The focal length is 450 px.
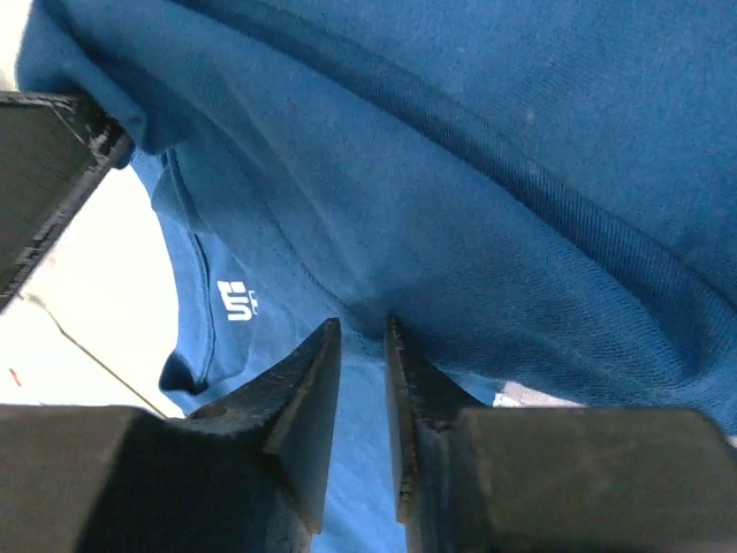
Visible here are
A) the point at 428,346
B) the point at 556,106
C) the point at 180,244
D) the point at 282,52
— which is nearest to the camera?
the point at 556,106

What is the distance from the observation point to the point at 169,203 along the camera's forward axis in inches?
6.78

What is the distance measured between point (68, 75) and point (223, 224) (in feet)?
0.20

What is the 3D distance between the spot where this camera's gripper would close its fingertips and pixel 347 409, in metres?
0.05

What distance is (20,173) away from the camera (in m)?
0.11

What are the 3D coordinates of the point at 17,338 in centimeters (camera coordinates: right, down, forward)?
(-36.0, 6.4, 44.7)

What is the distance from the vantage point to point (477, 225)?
4.23 inches

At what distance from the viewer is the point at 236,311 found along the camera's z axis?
0.20 meters

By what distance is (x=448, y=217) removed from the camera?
110 millimetres

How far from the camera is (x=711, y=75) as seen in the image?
76mm

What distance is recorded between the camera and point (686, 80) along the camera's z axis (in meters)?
0.08

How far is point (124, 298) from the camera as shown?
26.5 cm

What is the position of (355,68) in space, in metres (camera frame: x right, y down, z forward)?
(-0.005, -0.050, 0.109)

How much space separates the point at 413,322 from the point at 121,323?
0.23 m

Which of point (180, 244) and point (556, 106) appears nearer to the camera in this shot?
point (556, 106)

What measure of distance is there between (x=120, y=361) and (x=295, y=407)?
0.30 m

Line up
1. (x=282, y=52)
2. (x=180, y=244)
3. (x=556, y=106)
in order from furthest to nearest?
(x=180, y=244) → (x=282, y=52) → (x=556, y=106)

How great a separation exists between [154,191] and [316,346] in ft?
0.35

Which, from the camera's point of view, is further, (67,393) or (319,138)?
(67,393)

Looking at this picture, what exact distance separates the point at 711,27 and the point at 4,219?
150 mm

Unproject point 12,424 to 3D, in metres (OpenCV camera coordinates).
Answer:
(-0.027, 0.011, 0.033)

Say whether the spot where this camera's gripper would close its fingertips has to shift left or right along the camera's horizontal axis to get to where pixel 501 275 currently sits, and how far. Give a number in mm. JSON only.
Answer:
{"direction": "right", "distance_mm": 35}

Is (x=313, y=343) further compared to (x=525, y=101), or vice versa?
(x=313, y=343)

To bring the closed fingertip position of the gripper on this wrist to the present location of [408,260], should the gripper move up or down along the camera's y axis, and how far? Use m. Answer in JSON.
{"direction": "up", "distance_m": 0.022}

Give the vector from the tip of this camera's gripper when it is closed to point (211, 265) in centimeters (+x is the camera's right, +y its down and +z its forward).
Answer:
(-6.5, -2.2, 4.1)

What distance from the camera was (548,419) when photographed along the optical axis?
33 millimetres

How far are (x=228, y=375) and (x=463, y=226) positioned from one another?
0.520ft
